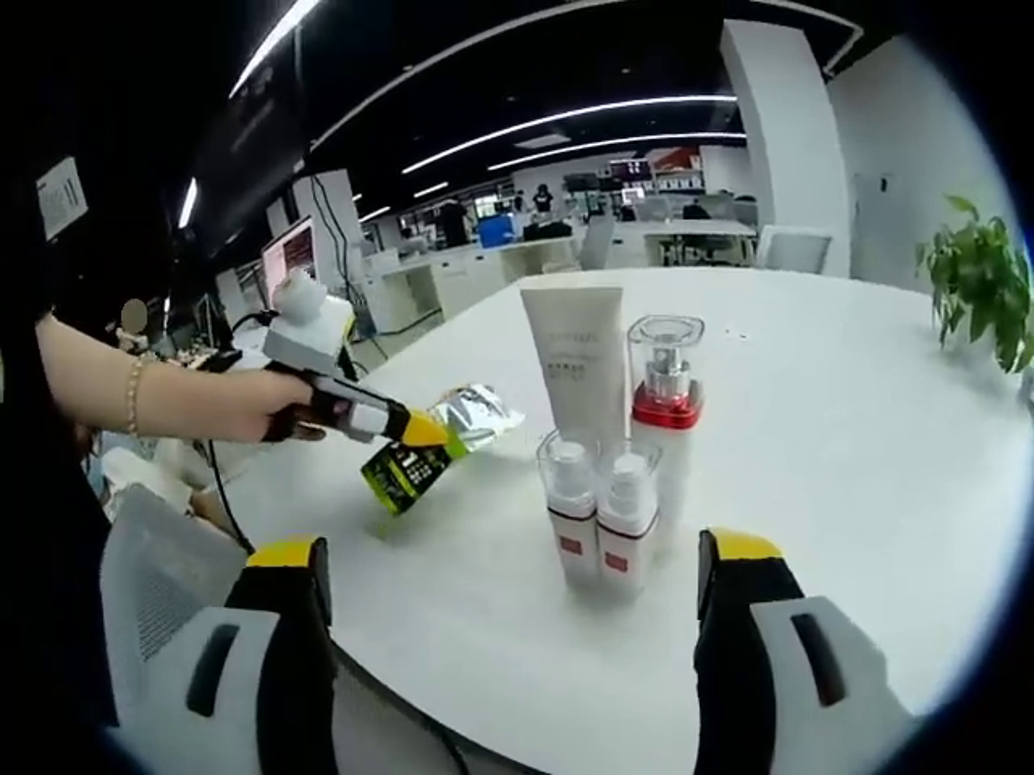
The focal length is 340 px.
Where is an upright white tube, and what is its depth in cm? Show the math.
Pixel: (582, 368)
Endpoints: (541, 371), (624, 368)
Apparent size = √((624 - 541)² + (371 - 368)²) = 83 px
Physical size ≈ 5.0 cm
Depth = focal length · physical size / apparent size = 340 · 5.0 / 83 = 20.5 cm
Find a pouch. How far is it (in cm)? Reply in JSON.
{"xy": [416, 469], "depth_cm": 29.8}
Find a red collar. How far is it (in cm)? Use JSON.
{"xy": [666, 410], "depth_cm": 16.5}
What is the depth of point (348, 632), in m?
0.202
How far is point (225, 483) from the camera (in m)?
0.429
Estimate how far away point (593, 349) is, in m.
0.184
